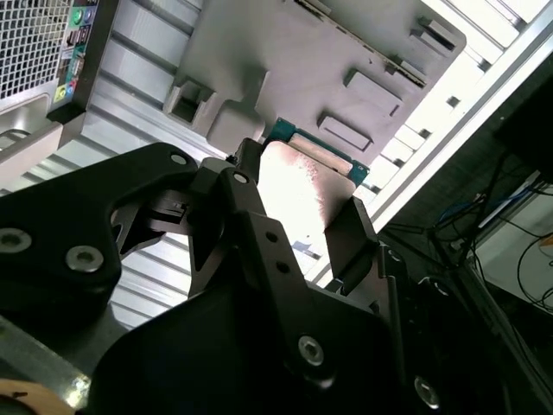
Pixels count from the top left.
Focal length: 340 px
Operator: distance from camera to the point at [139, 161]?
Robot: 9.9 cm
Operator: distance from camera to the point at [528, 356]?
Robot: 101.3 cm
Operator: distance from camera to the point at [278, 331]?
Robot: 6.5 cm
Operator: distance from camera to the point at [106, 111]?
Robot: 35.4 cm
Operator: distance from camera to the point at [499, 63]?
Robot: 31.6 cm
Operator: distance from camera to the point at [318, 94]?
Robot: 33.2 cm
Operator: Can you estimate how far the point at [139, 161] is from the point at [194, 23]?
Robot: 26.1 cm
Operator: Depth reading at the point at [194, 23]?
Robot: 30.8 cm
